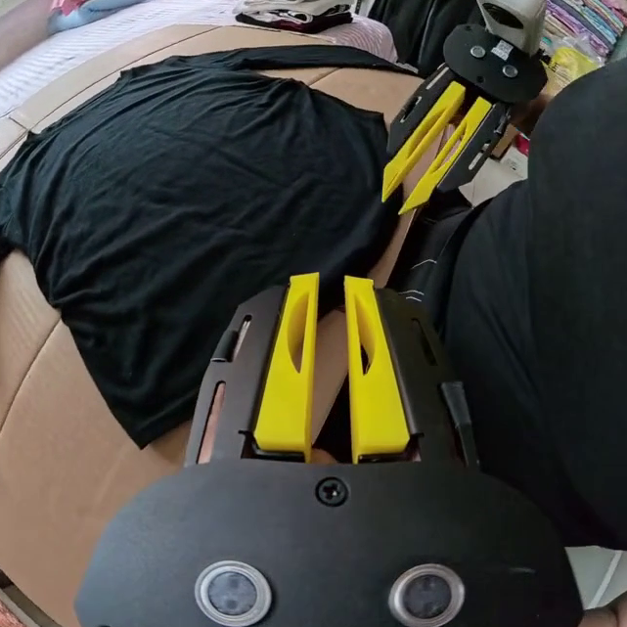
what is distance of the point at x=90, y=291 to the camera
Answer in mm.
The distance from the camera to the point at x=90, y=291 is 261 mm.
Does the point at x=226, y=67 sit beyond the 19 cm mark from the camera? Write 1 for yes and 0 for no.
1
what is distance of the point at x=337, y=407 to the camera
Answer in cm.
Measured from the camera, the point at x=337, y=407 is 28.1 cm away.
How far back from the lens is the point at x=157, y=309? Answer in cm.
Measured from the camera, the point at x=157, y=309 is 27.1 cm away.
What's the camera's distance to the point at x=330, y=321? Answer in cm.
The z-distance from the camera to the point at x=330, y=321 is 30.7 cm.
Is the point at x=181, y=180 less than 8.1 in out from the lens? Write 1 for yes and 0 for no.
0
